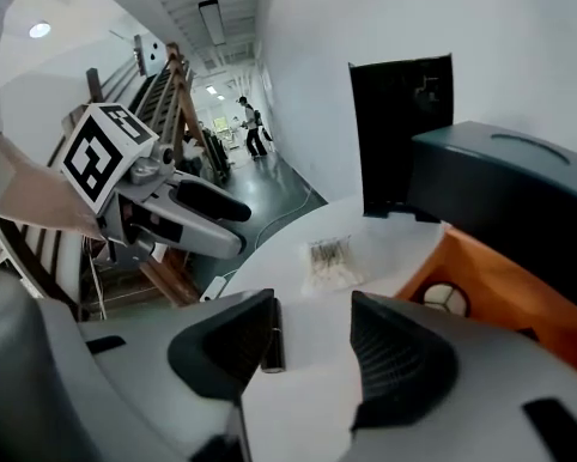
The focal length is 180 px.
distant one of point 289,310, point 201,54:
point 201,54
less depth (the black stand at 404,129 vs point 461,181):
point 461,181
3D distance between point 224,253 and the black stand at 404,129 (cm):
26
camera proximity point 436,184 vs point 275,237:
point 436,184
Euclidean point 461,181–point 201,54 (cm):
418
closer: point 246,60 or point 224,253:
point 224,253
